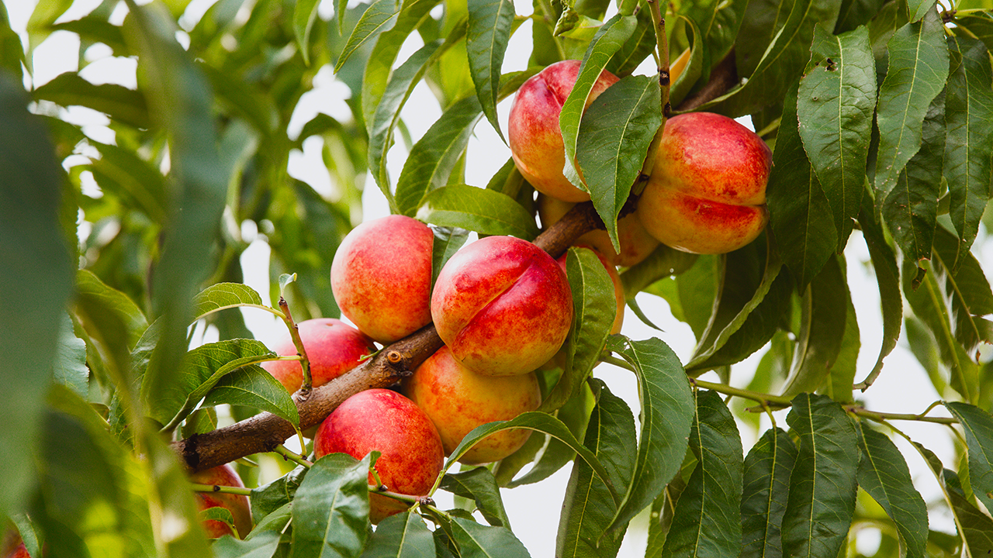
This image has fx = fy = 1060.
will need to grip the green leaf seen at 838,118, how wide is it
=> 3.4 cm
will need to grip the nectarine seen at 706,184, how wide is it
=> 7.0 cm
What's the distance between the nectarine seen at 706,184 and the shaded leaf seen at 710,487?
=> 14.6 cm
